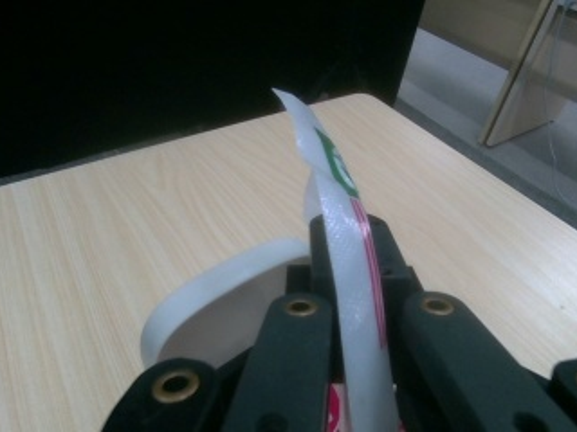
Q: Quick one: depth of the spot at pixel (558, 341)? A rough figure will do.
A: 316mm
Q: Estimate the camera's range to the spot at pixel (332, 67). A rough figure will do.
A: 1304mm
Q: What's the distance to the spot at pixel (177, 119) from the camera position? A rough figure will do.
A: 1054mm
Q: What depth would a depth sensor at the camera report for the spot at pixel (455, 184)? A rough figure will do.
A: 463mm
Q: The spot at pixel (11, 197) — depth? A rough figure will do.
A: 405mm
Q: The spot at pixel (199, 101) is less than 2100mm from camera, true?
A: yes
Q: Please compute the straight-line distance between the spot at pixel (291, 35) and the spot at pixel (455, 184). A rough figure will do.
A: 838mm
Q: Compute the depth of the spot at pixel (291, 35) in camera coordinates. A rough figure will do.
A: 1122mm
